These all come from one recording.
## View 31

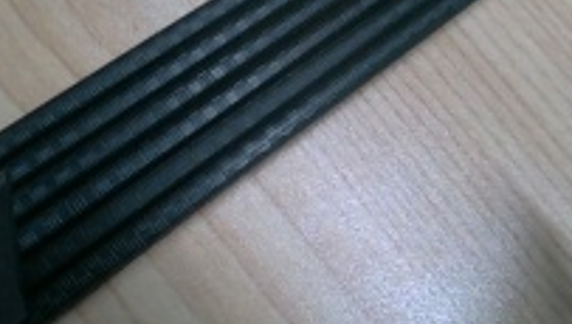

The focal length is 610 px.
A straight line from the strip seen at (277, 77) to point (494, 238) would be 4.7 centimetres long.
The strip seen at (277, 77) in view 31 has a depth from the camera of 11.0 centimetres.
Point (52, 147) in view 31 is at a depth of 10.3 centimetres.
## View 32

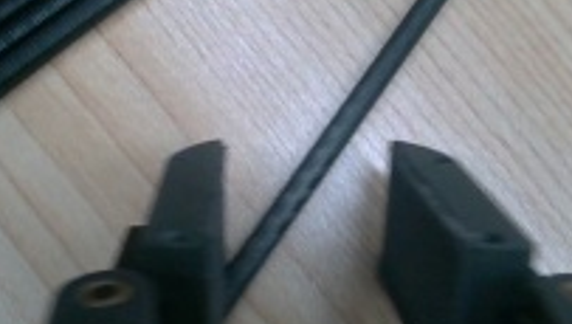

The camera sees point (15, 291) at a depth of 10.7 centimetres.
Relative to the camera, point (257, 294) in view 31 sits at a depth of 10.1 centimetres.
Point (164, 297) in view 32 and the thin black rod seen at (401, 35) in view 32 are 7.4 centimetres apart.
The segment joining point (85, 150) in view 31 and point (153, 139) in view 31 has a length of 1.2 centimetres.
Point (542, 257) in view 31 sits 10.6 centimetres from the camera.
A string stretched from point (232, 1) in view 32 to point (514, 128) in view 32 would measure 5.9 centimetres.
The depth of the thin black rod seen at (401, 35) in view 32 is 12.0 centimetres.
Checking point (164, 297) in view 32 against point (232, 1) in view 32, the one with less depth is point (164, 297) in view 32.
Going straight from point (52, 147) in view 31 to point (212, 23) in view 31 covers 3.6 centimetres.
